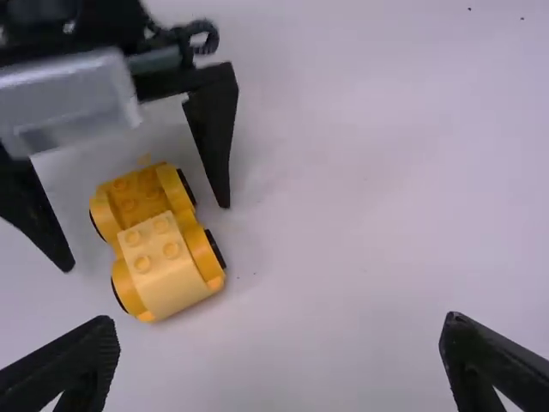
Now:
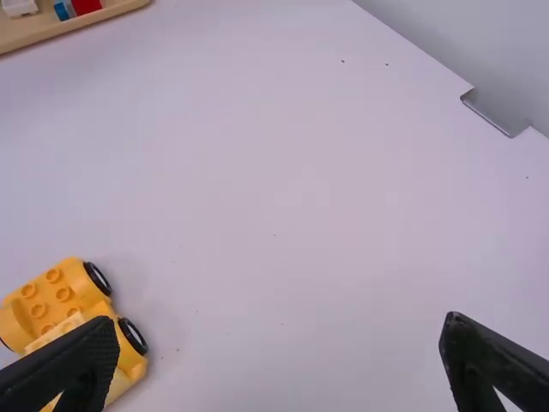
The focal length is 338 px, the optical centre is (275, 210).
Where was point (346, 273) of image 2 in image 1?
[443, 232]
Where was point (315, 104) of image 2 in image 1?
[430, 48]
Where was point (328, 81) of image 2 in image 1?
[448, 26]
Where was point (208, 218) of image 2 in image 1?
[300, 149]
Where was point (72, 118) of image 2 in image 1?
hidden
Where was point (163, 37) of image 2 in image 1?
out of view
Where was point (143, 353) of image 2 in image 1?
[223, 267]
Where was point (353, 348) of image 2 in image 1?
[441, 311]
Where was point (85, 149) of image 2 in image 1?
hidden
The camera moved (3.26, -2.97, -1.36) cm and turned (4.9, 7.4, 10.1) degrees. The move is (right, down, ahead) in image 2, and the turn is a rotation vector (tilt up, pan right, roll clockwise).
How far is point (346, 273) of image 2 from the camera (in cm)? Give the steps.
In image 1: (443, 232)
Lens distortion: small
Corrected for the turn = (443, 232) rotated by (-4.9, -7.4, -10.1) degrees = (396, 234)
Shift in x = 396 - 346 = 50 px
Pixels from centre = 396 - 275 = 121 px
Depth = (focal length · move right - pixels from centre · move ahead) / shift = (338 · 3.26 - 121 · (-1.36)) / 50 = (1101.88 - (-164.56)) / 50 = 1266.44 / 50 = 25.3 cm
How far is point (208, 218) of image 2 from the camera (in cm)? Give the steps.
In image 1: (300, 149)
Lens distortion: small
Corrected for the turn = (300, 149) rotated by (-4.9, -7.4, -10.1) degrees = (248, 179)
Shift in x = 248 - 208 = 40 px
Pixels from centre = 248 - 275 = -27 px
Depth = (focal length · move right - pixels from centre · move ahead) / shift = (338 · 3.26 - (-27) · (-1.36)) / 40 = (1101.88 - 36.72) / 40 = 1065.16 / 40 = 26.6 cm
